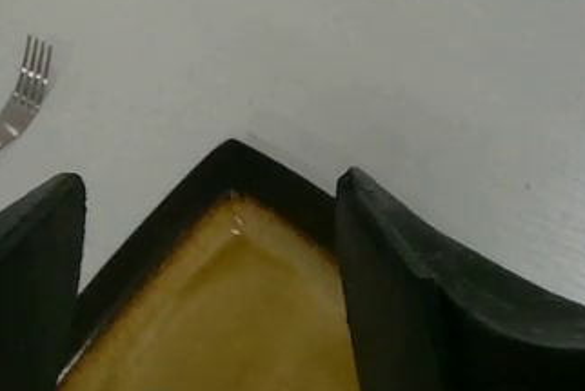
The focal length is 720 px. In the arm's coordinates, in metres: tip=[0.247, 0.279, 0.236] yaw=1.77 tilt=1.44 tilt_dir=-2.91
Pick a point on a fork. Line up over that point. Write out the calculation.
Fork: at (26, 99)
Going straight down, the gripper lands at: (367, 375)
Gap right in the image ~ -0.192 m
Gap up in the image ~ 0.175 m
Image right, in the arm's axes = (cos(yaw), sin(yaw)) = (cos(1.77), sin(1.77)) = (-0.198, 0.980)
Image up, in the arm's axes = (-sin(yaw), cos(yaw)) = (-0.980, -0.198)
Move = gap right * image right + gap up * image up = -0.192 * (-0.198, 0.980) + 0.175 * (-0.980, -0.198) = (-0.133, -0.223) m
Goal = tip + move = (0.247, 0.279) + (-0.133, -0.223) = (0.114, 0.056) m
Length of the move = sqrt((-0.133)**2 + (-0.223)**2) = 0.260 m
Lined up to begin with (within 0.02 m)? 0.260 >= 0.02, so no
